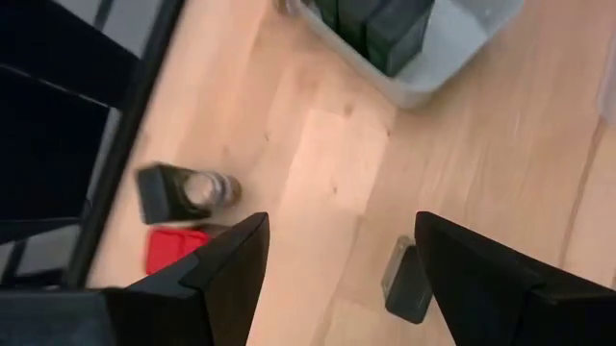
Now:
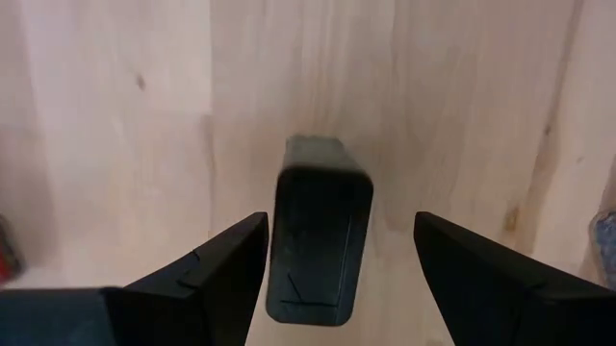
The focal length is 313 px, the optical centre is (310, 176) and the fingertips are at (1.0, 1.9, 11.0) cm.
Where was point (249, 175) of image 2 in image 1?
[373, 250]
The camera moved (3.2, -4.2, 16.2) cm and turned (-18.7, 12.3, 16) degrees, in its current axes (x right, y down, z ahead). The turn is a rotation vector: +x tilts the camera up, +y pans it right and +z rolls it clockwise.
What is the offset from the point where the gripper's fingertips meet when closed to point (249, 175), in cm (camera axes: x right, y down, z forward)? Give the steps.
In image 1: (373, 250)
Lens distortion: small
With the camera's turn undone = (373, 250) rotated by (18.7, -12.3, -16) degrees = (308, 137)
Disparity in x = 308 - 249 = 59 px
Pixels from centre = 308 - 310 = -2 px
Depth = (focal length × move right - pixels from centre × move ahead) / disparity = (313 × 3.2 - (-2) × 16.2) / 59 = (1001.6 - (-32.4)) / 59 = 1034 / 59 = 17.5 cm
Right of the camera = (x - centre x) × depth / focal length = (249 - 310) × 17.5 / 313 = -3.4 cm
Down from the camera = (y - centre y) × depth / focal length = (175 - 176) × 17.5 / 313 = -0.1 cm
Offset = (right, down, depth) - fingertips = (-3.4, -0.1, 17.5) - (1.0, 1.9, 11.0) = (-4.4, -2.0, 6.5) cm
Is that point where the fingertips would close? no
